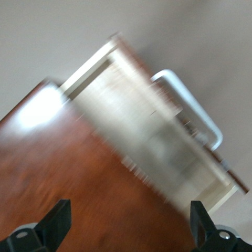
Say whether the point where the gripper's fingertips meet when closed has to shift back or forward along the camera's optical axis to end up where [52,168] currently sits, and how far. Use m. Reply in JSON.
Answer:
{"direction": "forward", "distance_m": 0.109}

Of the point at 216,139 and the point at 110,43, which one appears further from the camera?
the point at 216,139

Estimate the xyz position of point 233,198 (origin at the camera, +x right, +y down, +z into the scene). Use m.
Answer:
(0.293, 0.199, 0.528)

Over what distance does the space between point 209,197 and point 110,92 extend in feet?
0.88

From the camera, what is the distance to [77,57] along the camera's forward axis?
45.2 centimetres

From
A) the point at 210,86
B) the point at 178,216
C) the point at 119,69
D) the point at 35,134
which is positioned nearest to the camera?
the point at 35,134

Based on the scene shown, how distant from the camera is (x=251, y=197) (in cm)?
52.9

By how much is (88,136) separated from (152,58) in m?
0.28

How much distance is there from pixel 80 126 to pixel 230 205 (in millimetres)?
486

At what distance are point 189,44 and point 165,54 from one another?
6.1 centimetres

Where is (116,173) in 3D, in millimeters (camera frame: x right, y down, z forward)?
(-12, 65, 279)

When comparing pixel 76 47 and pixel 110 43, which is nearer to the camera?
pixel 110 43

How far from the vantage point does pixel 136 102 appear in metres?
0.35

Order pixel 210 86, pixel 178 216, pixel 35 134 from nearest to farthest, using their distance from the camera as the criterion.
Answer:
pixel 35 134 < pixel 178 216 < pixel 210 86

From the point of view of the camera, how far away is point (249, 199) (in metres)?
0.53

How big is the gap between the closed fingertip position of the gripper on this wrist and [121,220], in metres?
0.15

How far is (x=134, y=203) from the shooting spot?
288 mm

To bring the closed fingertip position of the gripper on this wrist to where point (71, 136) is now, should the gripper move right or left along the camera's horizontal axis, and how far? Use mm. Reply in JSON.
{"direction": "left", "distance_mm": 73}

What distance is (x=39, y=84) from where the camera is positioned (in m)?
0.26

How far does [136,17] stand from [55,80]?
0.22m

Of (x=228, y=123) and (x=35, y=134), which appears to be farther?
(x=228, y=123)

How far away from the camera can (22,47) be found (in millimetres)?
444

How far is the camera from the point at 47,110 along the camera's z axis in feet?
0.86

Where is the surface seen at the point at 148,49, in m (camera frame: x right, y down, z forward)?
(0.051, -0.172, 0.455)

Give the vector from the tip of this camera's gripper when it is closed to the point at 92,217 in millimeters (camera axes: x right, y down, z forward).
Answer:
(-51, 64, 124)

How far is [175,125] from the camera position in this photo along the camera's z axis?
1.066 ft

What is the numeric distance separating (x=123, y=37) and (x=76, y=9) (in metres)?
0.11
